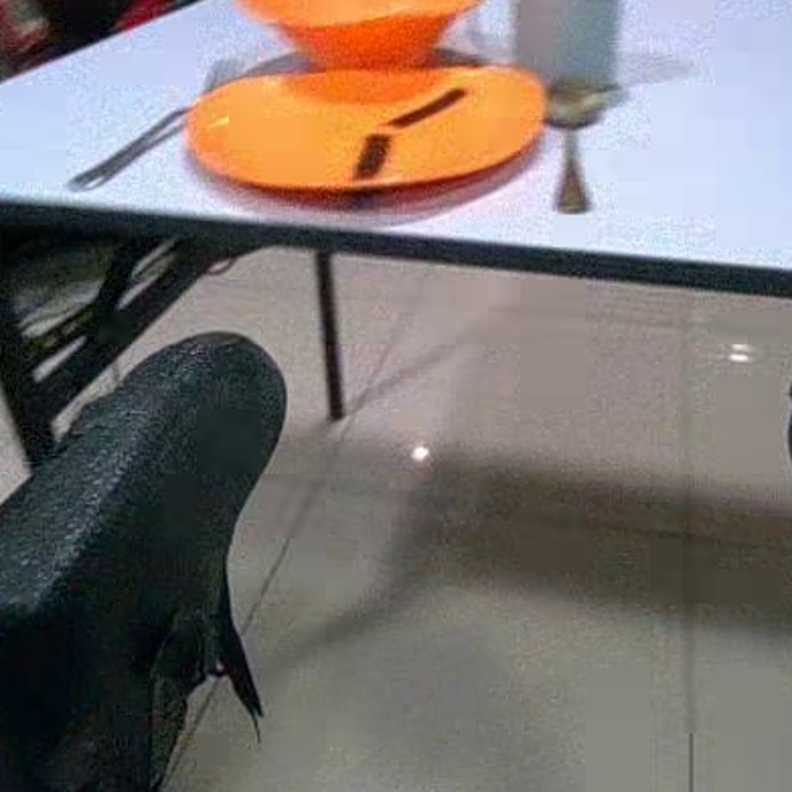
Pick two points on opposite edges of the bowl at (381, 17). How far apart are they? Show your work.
Real size ≈ 15.6 cm
Endpoints: (254, 17), (454, 17)
Size in the image = 454 − 254 = 200 px
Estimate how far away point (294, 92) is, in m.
0.591
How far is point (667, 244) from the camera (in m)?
0.425
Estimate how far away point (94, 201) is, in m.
0.468
